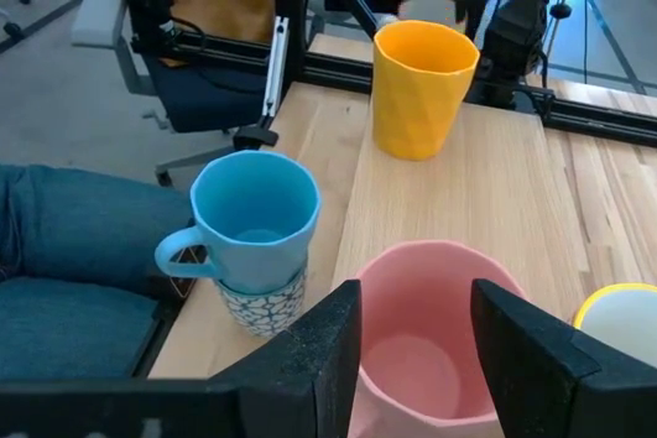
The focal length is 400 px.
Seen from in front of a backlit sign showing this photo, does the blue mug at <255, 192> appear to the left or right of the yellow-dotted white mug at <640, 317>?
left
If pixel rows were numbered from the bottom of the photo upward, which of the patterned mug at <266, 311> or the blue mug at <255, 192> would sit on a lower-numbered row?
the patterned mug
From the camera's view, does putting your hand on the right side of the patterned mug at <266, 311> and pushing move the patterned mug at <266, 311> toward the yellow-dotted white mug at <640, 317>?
no
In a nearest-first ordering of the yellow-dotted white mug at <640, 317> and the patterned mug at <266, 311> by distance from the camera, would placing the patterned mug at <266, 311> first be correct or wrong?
wrong
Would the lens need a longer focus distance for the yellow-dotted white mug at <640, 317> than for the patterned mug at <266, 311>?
no
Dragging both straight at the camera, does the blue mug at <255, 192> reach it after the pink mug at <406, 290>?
yes
